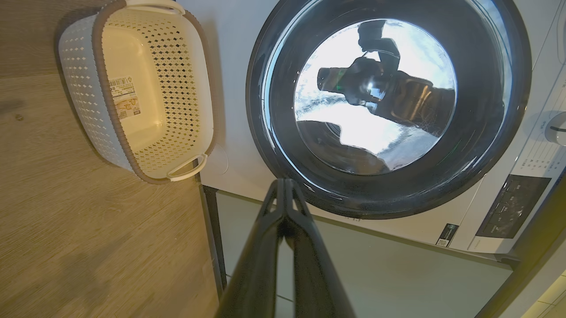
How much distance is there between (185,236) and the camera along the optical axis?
711 mm

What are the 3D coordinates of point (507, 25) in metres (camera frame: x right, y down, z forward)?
(0.340, -0.195, 0.299)

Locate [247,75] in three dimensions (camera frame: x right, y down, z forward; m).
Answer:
(-0.073, -0.169, 0.464)

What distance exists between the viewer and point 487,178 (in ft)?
1.303

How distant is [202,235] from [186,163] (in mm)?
446

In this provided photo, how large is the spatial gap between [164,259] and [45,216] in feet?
1.182

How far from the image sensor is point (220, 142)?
599mm

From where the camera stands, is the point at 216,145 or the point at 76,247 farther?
the point at 216,145

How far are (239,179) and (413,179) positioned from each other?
433 millimetres

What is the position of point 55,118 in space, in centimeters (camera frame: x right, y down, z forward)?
(-37.7, -6.0, 34.0)

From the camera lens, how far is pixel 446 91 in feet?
1.266

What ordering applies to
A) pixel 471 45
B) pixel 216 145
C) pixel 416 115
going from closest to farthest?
pixel 471 45, pixel 416 115, pixel 216 145

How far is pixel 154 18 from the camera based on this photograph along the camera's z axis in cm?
37.9

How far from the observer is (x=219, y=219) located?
73.6 centimetres

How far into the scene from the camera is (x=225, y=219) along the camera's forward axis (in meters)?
0.724

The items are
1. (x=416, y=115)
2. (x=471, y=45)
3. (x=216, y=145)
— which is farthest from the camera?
(x=216, y=145)

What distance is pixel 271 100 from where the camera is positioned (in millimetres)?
472

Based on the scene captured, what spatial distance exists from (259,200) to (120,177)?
344mm

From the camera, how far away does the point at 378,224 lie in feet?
1.722

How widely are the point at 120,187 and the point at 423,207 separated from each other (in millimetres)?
637

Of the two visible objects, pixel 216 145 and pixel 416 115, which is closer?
pixel 416 115
